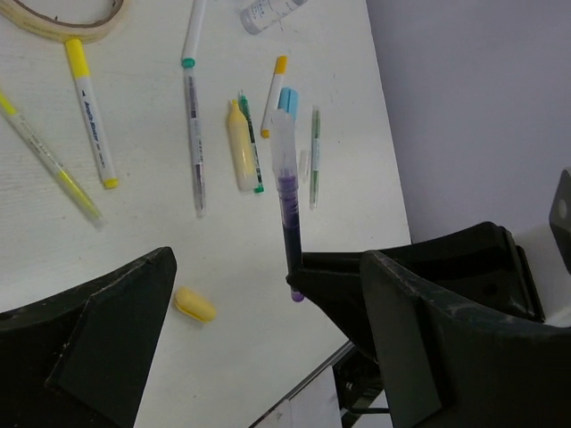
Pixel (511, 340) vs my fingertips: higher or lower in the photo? lower
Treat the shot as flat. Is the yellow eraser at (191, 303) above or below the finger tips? below
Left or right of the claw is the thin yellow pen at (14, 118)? left
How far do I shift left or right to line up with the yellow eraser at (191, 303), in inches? 3.0 left
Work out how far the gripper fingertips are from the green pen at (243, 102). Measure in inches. 12.0
